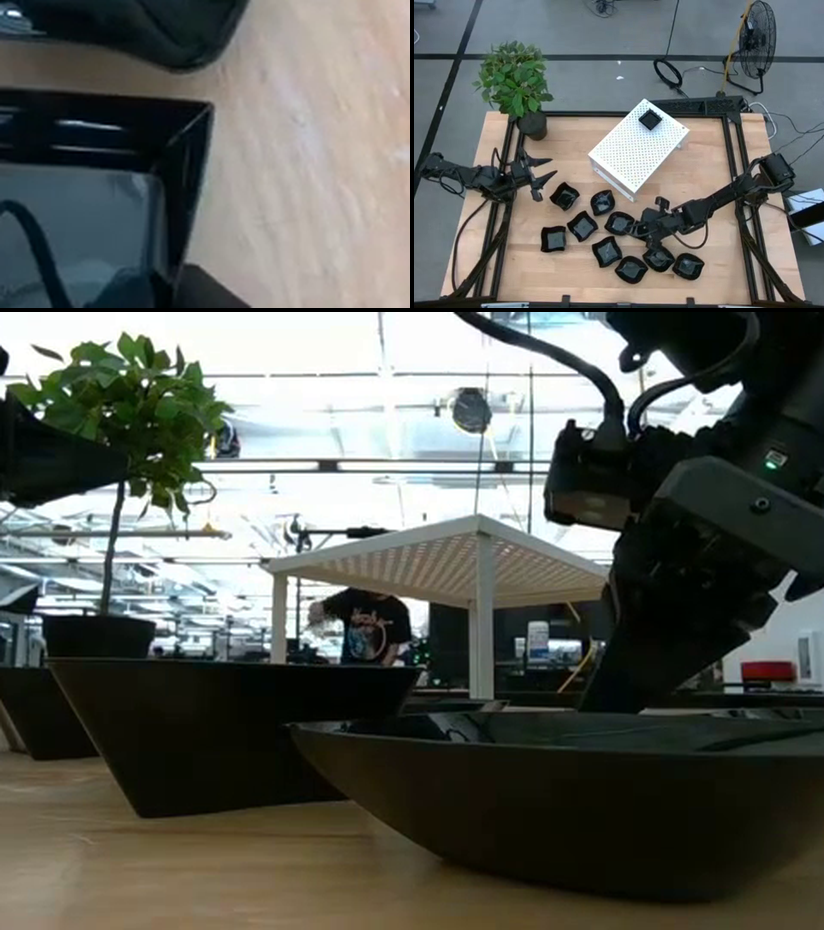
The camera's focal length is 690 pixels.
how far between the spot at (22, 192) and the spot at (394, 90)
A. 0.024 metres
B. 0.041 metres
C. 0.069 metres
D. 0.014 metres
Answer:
C. 0.069 metres
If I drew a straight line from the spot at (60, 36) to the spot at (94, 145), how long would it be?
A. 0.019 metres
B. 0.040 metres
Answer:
A. 0.019 metres
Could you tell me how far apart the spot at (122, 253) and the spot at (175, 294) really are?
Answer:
0.020 metres
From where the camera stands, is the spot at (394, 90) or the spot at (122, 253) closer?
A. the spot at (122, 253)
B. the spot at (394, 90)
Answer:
A. the spot at (122, 253)
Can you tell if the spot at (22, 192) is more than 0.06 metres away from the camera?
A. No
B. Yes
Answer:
B. Yes
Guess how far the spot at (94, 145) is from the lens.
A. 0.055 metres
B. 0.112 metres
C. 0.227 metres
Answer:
B. 0.112 metres
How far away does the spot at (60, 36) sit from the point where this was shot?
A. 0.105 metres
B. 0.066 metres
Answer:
A. 0.105 metres
